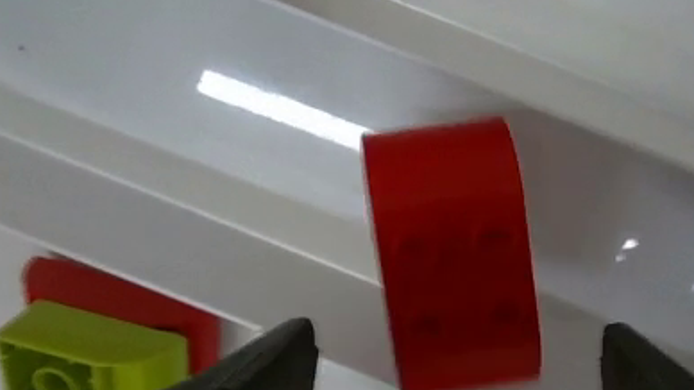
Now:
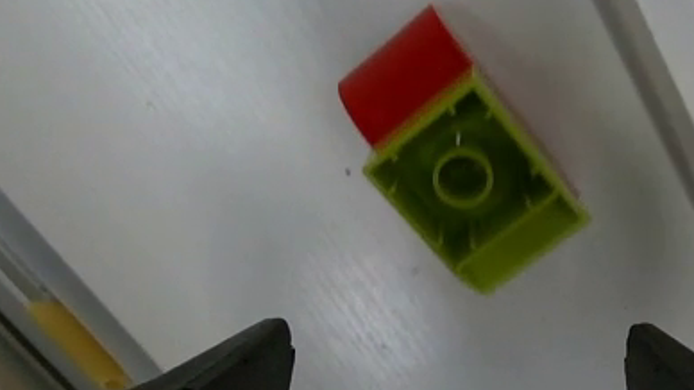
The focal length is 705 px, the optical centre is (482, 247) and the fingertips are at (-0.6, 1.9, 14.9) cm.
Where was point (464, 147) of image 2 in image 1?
[56, 369]
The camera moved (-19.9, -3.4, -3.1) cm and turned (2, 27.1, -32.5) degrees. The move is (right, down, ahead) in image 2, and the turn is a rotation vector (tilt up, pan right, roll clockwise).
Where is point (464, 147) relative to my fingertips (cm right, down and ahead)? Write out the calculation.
Same point in image 1: (56, 369)
Lens distortion: small
Without the rotation = (56, 369) rotated by (-2, -27.1, 32.5) degrees = (-645, -62)
Parallax in x = -645 - 464 = -1109 px
Pixels from centre = -645 - 482 = -1127 px
Depth = (focal length * move right - pixels from centre * move ahead) / parallax = (705 * (-19.9) - (-1127) * (-3.1)) / (-1109) = (-14029.5 - 3493.7) / (-1109) = -17523.2 / (-1109) = 15.8 cm
Right of the camera = (x - centre x) * depth / focal length = (464 - 482) * 15.8 / 705 = -0.4 cm
Down from the camera = (y - centre y) * depth / focal length = (147 - 247) * 15.8 / 705 = -2.2 cm
From the fingertips = (right, down, depth) - fingertips = (-0.4, -2.2, 15.8) - (-0.6, 1.9, 14.9) = (0.2, -4.1, 0.9) cm
Between the fingers? no
